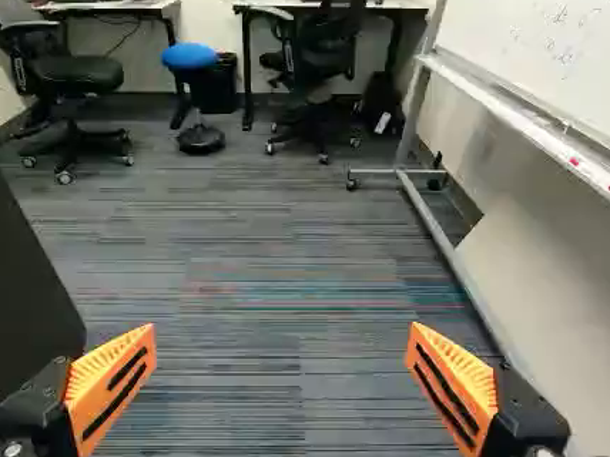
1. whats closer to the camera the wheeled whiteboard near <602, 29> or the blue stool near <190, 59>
Pretty sure it's the wheeled whiteboard.
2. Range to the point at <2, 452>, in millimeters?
I'd say 87 mm.
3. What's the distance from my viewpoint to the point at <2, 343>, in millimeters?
I'd say 605 mm.
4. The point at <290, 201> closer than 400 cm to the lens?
Yep
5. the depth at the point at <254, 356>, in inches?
42.5 in from the camera.
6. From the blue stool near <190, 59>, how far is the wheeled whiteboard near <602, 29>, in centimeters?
I'd say 173.3 cm.
